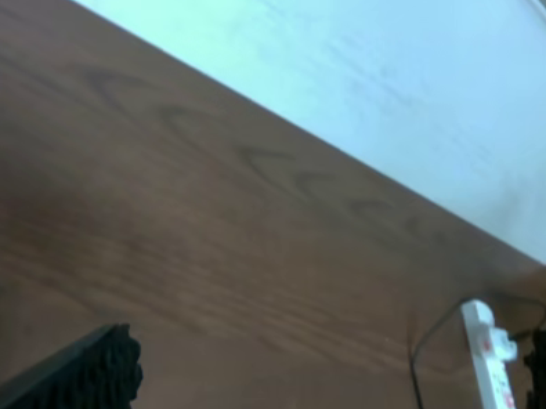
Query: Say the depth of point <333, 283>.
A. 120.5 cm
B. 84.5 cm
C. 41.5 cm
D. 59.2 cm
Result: D
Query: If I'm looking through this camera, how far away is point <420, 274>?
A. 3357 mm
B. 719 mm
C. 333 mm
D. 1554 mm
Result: B
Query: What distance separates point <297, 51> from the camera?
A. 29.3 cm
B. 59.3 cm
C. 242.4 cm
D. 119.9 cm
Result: B
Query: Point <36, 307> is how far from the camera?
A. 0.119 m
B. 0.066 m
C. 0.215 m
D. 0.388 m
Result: D
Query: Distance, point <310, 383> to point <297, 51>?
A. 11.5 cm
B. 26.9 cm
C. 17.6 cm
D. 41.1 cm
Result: D
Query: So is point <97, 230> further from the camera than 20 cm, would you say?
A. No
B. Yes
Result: B
